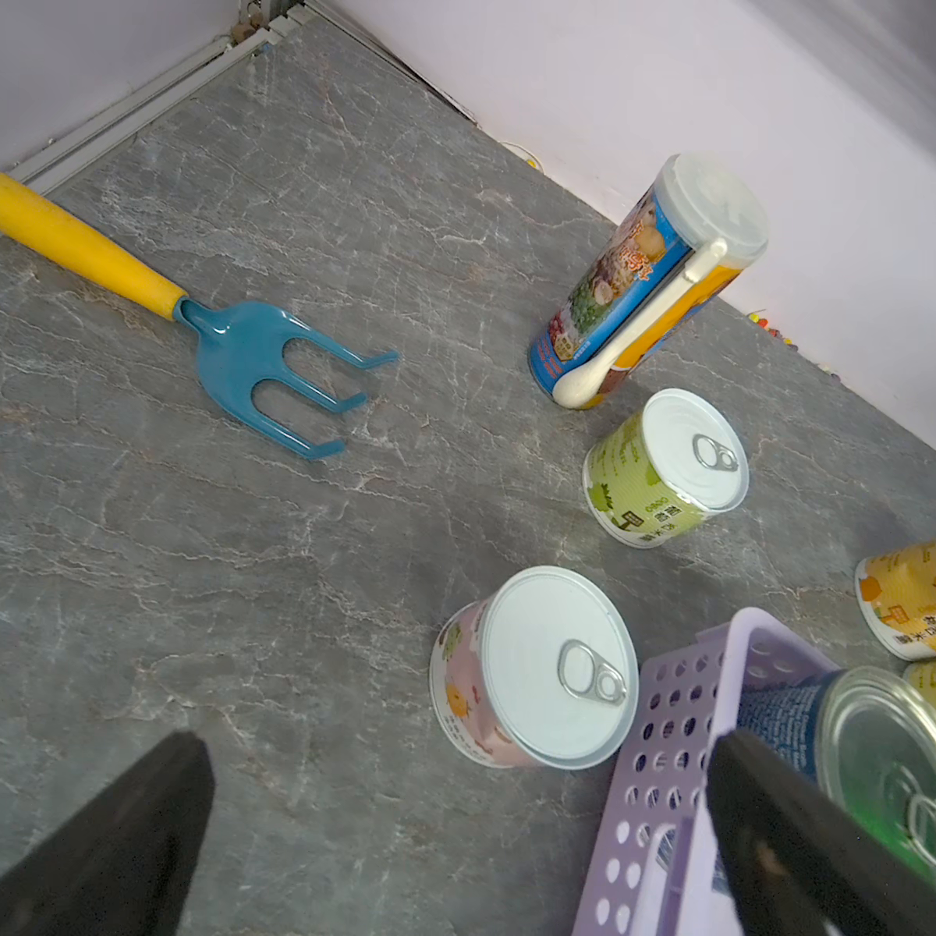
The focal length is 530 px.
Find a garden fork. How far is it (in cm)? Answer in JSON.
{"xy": [181, 309], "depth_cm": 27.9}
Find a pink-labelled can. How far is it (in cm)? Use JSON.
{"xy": [538, 664], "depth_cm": 21.9}
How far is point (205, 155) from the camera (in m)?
0.34
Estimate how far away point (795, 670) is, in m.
0.25
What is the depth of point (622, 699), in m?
0.23
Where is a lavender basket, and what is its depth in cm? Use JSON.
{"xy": [667, 730], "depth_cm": 25.6}
